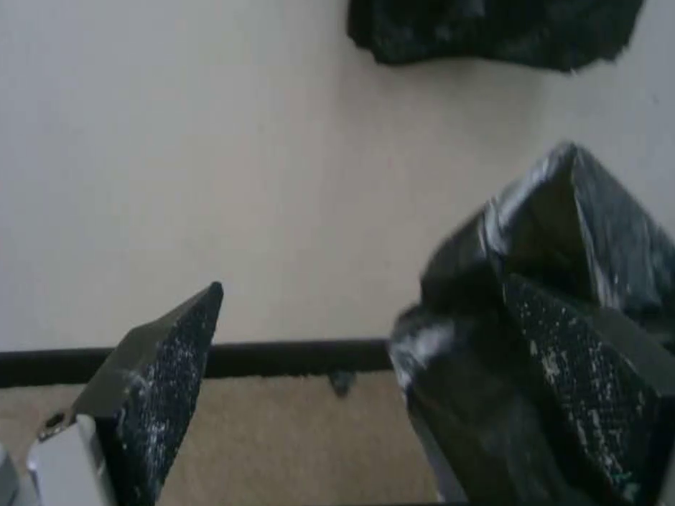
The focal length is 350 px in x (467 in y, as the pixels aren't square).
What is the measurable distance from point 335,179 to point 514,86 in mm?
261

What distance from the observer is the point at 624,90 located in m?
0.494

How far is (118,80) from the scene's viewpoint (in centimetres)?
41.2

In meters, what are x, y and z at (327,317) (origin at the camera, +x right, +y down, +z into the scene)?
(-0.017, 0.082, 0.595)

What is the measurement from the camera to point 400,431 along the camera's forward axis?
1.786 feet

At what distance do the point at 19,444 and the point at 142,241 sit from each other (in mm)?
283

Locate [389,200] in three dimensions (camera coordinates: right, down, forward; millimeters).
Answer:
(77, -58, 521)

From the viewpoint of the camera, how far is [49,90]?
40.8 centimetres

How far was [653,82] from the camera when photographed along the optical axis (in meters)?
0.496

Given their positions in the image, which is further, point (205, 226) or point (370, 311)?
point (370, 311)

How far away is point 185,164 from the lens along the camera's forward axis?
0.463 m

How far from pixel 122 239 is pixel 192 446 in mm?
247

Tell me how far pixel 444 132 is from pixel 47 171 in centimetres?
52.9

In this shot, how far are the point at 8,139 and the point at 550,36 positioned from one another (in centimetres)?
59.8

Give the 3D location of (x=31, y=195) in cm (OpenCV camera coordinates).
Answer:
(-40.7, -5.7, 45.7)

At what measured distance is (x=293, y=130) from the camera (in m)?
0.461

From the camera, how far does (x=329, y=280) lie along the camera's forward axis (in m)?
0.565

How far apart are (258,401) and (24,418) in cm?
35.8

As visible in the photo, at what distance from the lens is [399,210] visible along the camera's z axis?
530mm

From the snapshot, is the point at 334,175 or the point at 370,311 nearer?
the point at 334,175

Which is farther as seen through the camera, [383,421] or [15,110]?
[383,421]
